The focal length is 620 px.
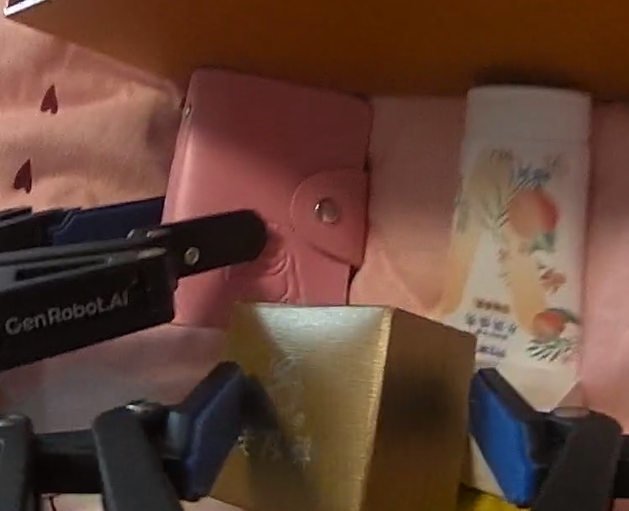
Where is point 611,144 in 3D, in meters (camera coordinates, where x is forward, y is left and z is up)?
(0.174, -0.090, 0.033)

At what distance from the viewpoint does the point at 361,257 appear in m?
0.243

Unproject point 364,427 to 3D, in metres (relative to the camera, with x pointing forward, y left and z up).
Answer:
(0.128, -0.010, -0.036)

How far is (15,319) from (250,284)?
102 millimetres

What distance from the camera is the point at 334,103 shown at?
24.7cm

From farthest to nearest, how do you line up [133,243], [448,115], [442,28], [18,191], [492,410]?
[18,191]
[448,115]
[133,243]
[442,28]
[492,410]

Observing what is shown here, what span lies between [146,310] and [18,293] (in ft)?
0.127

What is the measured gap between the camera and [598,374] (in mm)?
170

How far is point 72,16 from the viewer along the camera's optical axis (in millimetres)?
206

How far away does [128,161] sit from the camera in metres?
0.281

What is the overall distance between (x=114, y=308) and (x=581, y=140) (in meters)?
0.143

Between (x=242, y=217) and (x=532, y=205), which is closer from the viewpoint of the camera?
(x=532, y=205)

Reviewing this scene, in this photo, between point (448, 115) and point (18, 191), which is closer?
point (448, 115)

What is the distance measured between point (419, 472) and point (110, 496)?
0.274 feet

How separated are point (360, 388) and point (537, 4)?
9.5cm

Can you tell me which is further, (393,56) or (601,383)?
(393,56)

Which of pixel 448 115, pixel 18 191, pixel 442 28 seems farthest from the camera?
pixel 18 191

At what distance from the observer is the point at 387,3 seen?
0.496ft

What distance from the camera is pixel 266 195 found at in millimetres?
237

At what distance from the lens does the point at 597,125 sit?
0.179 metres

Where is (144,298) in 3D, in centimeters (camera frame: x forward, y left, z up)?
(16.6, 4.6, -1.2)

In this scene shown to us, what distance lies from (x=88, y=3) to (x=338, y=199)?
118mm

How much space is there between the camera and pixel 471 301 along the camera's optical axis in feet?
0.645
